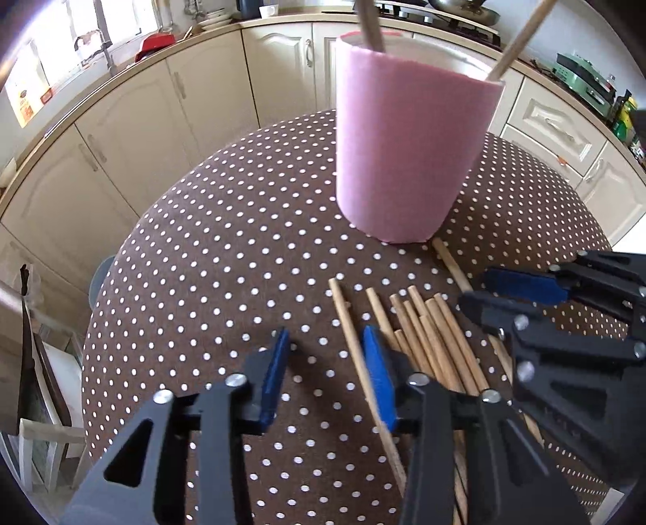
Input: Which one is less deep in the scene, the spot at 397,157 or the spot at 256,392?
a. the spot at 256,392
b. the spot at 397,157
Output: a. the spot at 256,392
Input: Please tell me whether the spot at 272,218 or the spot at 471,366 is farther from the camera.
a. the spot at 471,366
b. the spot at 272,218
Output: b. the spot at 272,218
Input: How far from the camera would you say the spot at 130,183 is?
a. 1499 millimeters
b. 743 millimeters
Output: b. 743 millimeters
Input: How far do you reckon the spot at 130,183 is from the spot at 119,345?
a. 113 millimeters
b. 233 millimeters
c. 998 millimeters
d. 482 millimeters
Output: c. 998 millimeters
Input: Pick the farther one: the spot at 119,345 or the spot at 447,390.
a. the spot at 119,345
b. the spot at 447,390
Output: a. the spot at 119,345
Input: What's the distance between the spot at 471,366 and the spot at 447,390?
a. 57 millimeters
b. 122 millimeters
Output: a. 57 millimeters
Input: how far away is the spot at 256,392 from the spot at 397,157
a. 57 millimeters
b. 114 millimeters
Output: b. 114 millimeters
